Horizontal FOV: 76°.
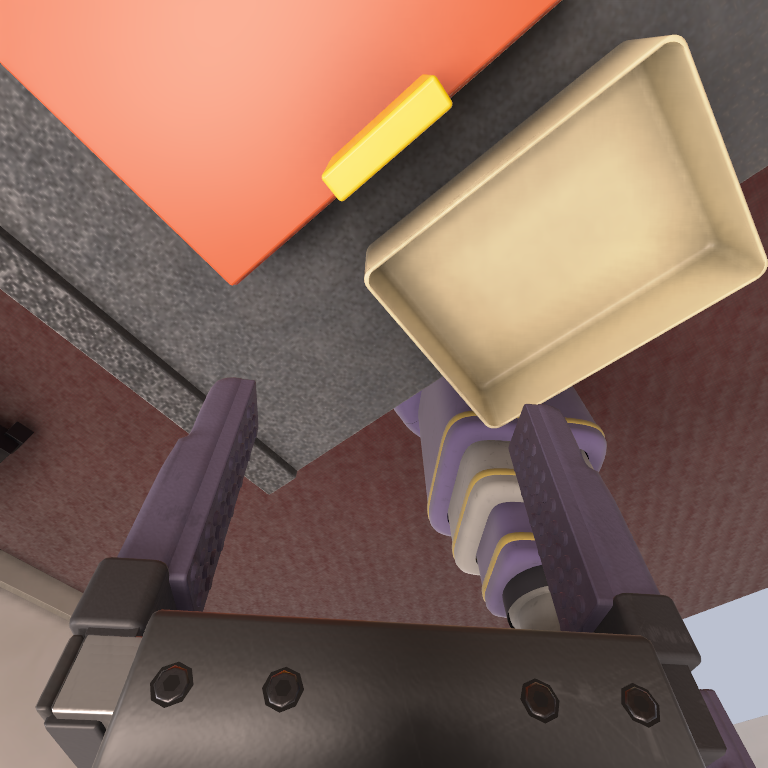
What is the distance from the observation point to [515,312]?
0.403 meters

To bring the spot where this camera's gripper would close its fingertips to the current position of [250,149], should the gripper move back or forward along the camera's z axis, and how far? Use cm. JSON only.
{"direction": "forward", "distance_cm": 12.7}

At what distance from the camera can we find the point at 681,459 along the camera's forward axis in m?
1.454

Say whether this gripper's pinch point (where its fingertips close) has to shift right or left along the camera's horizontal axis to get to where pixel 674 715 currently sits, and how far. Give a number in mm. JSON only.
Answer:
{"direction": "right", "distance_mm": 35}

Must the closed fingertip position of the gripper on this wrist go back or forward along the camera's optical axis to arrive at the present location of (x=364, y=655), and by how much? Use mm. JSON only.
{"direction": "back", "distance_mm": 68}

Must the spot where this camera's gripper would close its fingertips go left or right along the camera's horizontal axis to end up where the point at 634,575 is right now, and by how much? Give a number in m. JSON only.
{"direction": "right", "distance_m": 0.044}

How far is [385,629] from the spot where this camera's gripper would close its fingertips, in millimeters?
70

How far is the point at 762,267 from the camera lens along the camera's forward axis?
32.6 cm

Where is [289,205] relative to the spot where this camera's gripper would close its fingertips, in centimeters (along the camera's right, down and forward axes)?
(-5.4, -10.9, 14.3)

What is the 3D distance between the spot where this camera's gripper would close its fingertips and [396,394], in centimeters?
32.0

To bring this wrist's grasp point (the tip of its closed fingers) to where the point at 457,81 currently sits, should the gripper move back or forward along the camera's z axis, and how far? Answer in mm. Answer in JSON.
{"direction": "forward", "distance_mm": 112}

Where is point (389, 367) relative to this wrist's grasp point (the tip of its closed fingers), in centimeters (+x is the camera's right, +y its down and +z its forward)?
(0.4, -2.3, 30.4)

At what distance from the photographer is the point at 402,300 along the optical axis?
384 millimetres

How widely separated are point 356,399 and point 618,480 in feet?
4.319

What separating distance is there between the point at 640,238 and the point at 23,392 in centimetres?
150.1

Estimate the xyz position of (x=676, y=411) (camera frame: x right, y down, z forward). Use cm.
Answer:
(81.6, 7.7, 135.7)

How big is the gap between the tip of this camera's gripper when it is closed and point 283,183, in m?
0.190

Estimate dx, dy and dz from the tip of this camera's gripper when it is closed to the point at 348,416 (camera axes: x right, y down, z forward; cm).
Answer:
(-3.5, 2.3, 33.3)

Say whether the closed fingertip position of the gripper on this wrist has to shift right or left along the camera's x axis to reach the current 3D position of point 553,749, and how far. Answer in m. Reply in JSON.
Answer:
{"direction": "right", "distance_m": 0.018}

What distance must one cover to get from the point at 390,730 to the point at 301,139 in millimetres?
264
